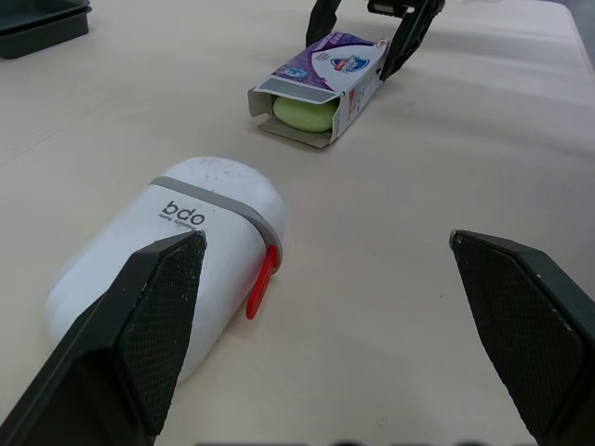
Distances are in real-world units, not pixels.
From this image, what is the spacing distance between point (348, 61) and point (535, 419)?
0.256m

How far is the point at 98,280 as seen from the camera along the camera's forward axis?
12.7 centimetres

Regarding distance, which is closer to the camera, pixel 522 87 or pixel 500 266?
pixel 500 266

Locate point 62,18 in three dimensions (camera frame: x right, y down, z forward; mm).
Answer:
(-238, -207, 360)

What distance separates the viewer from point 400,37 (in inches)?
11.08

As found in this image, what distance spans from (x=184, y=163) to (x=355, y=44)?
0.189m

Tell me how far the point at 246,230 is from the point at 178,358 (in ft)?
0.239

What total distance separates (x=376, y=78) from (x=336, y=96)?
7.1 cm

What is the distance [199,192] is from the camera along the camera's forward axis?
159 mm

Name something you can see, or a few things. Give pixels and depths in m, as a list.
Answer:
- pale green soap bar (305, 114): 0.251 m

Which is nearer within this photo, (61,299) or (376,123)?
(61,299)

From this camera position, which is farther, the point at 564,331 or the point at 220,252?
the point at 220,252

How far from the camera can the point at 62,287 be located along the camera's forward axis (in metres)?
0.125

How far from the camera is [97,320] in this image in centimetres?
6.0

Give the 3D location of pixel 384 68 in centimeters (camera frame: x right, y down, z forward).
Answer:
(6.9, -12.5, 29.1)

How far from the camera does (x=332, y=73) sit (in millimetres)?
259

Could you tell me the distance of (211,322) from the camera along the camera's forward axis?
13.0cm

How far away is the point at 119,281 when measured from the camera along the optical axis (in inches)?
2.69
